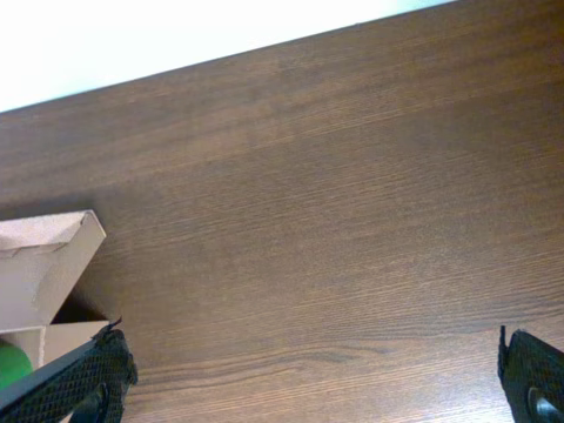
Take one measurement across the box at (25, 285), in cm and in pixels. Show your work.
Real size ≈ 16.5 cm
Edge pixels: (24, 219), (27, 355)
Apparent size = √((27 − 24)² + (355 − 219)²) = 136 px
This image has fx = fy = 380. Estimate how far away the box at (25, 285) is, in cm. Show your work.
Distance from the camera = focal length × real size / apparent size = 380 × 16.5 / 136 = 46.1 cm
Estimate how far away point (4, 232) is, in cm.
46.7
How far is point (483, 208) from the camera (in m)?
0.45
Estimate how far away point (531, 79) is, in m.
0.48
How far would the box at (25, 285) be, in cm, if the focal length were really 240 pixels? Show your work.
Distance from the camera = focal length × real size / apparent size = 240 × 16.5 / 136 = 29.1 cm
